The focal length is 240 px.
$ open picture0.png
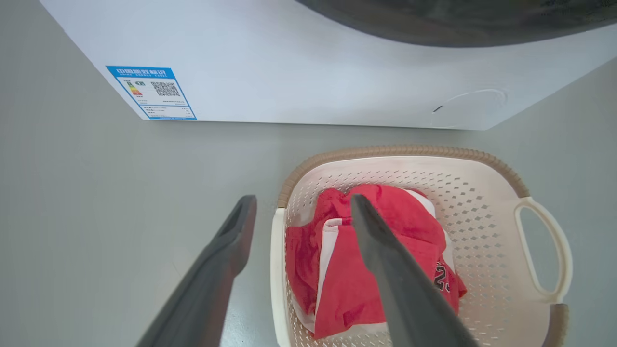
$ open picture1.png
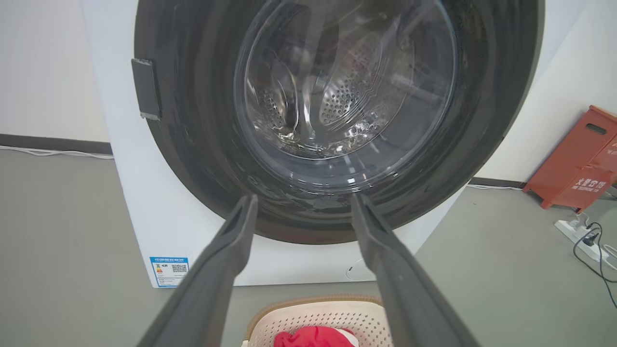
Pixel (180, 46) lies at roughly 22cm from the camera.
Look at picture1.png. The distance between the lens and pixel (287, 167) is 37cm.
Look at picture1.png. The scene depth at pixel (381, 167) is 39cm.
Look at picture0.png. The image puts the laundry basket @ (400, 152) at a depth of 25cm.
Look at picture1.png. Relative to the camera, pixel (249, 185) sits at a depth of 34cm.
